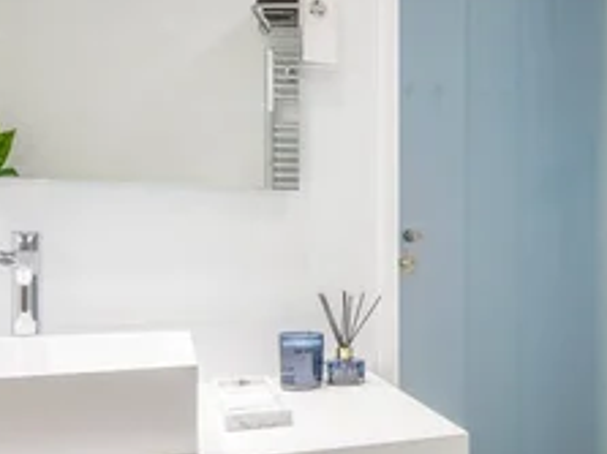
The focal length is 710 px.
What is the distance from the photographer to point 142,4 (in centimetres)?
134

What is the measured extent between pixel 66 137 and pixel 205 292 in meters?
0.35

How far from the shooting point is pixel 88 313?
1300 mm

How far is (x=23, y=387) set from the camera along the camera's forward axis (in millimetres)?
829

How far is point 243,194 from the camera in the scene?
53.9 inches

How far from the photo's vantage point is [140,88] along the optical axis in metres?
1.33

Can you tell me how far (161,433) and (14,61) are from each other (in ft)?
2.39

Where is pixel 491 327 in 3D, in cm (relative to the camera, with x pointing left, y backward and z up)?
(-46, -166, -25)

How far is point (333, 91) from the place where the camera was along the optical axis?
4.62 ft

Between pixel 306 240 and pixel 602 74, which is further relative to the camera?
pixel 602 74

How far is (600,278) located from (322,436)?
1062mm

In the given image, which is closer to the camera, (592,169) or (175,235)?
(175,235)

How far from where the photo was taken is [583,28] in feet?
5.60

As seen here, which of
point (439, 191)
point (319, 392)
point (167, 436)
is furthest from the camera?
point (439, 191)

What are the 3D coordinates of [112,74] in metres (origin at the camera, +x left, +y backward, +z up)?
(0.32, -1.32, 0.26)

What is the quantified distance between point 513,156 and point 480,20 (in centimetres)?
33

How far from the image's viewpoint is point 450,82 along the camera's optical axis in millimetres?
1656

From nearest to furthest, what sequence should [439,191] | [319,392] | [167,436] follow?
[167,436] < [319,392] < [439,191]

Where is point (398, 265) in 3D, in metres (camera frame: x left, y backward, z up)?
(-0.21, -1.49, -0.08)

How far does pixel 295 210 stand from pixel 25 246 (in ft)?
1.50

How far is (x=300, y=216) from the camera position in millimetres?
1389

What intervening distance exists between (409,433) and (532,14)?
1.18 m
